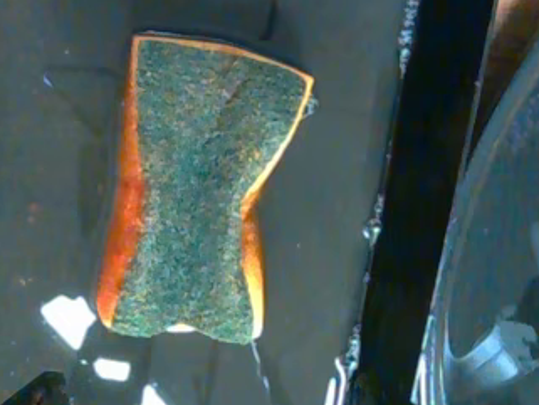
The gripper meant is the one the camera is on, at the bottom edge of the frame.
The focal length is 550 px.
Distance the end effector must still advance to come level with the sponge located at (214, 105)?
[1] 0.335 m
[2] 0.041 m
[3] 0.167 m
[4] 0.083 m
[4] 0.083 m
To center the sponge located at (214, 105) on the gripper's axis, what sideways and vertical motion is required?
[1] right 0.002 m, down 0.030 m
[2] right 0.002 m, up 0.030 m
[2] right 0.002 m, up 0.030 m
